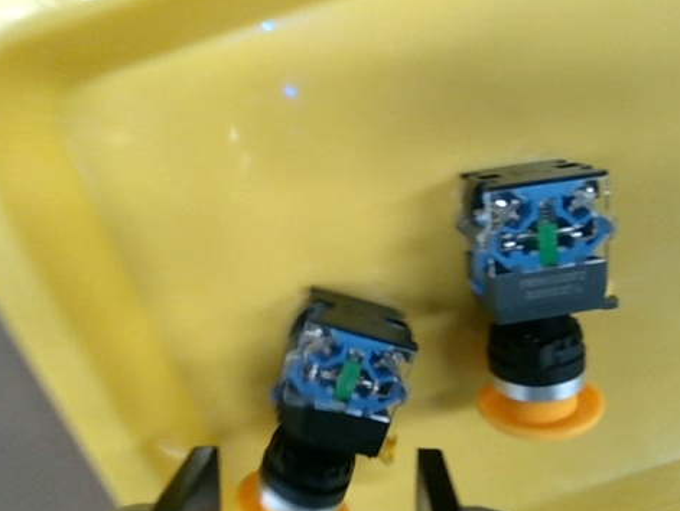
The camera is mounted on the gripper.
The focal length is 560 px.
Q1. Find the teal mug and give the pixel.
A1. not found

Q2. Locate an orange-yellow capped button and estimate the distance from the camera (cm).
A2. column 332, row 410, 15.9 cm

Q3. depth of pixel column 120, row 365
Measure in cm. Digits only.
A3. 16.4

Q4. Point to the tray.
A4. column 253, row 186

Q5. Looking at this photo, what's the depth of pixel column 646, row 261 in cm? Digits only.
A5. 18.3

